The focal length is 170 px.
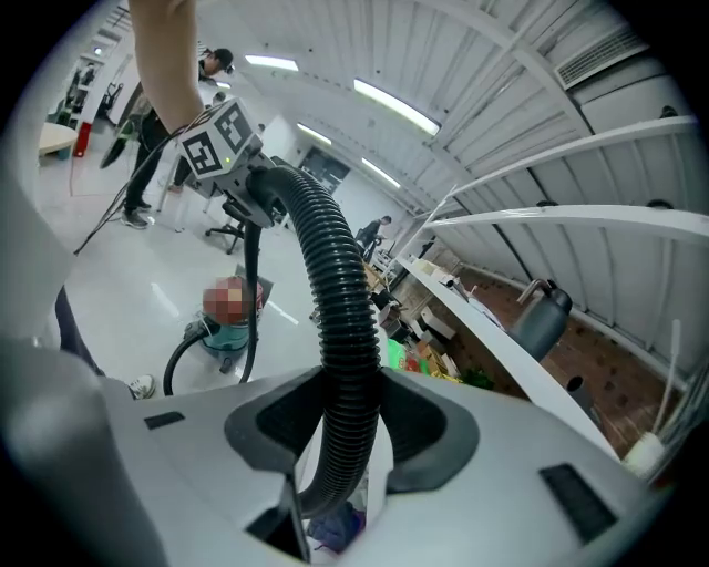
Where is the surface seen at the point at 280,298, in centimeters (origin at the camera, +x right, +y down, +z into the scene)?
(-72.0, 10.4, 159.3)

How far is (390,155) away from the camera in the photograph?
3274mm

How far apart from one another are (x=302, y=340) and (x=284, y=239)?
7.421 feet

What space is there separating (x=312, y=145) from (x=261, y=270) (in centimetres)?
575.8

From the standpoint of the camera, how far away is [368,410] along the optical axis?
3.69 inches

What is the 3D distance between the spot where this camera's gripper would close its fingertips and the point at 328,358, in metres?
0.017

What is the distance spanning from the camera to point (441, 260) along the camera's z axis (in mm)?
2195

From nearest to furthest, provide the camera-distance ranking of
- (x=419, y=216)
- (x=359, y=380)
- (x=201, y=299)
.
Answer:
(x=359, y=380) → (x=201, y=299) → (x=419, y=216)

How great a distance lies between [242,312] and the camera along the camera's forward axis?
701 mm

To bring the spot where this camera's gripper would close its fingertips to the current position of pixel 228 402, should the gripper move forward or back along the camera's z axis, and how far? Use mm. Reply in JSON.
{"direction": "back", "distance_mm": 54}

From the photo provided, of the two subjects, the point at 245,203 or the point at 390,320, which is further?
the point at 390,320

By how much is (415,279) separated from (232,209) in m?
2.575

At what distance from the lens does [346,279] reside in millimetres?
94

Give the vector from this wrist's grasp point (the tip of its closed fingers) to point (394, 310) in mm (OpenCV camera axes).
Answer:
(274, 93, 954)

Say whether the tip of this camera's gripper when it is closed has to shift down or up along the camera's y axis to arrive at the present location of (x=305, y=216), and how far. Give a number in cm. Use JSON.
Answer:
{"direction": "up", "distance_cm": 9.8}

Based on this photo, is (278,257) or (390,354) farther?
(278,257)

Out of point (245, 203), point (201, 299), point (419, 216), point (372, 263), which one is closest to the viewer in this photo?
point (245, 203)

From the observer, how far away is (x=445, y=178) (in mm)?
2704

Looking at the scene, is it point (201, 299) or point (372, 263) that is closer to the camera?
point (201, 299)

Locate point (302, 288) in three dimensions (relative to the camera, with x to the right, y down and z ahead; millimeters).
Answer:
(-624, 7, 2035)

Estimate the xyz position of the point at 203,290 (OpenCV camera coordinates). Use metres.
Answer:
(-1.117, 0.020, 1.008)

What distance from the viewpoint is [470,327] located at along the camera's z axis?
390 millimetres

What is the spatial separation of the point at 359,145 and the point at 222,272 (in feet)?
14.681

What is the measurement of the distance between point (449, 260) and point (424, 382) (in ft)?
7.531

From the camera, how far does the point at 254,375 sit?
2.765 ft

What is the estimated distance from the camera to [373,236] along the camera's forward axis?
3.255 meters

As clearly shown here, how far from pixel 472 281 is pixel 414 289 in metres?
1.027
